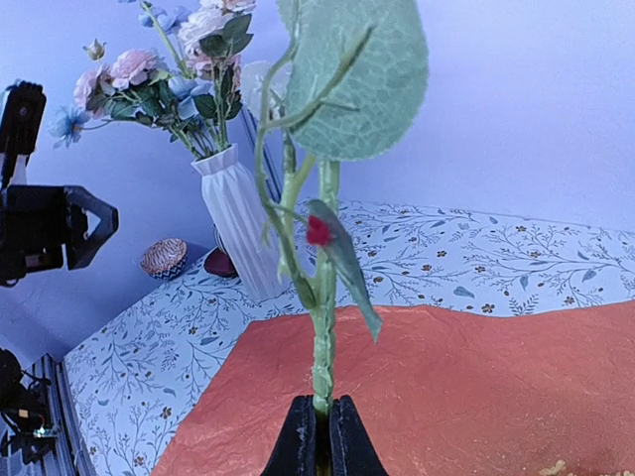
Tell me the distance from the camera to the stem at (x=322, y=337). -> About 8.1 centimetres.
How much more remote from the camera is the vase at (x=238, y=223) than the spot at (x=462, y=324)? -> Approximately 12.0 centimetres.
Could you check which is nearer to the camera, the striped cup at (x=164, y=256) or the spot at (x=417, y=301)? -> The spot at (x=417, y=301) is nearer.
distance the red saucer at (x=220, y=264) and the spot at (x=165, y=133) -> About 34.3 centimetres, straight-line.
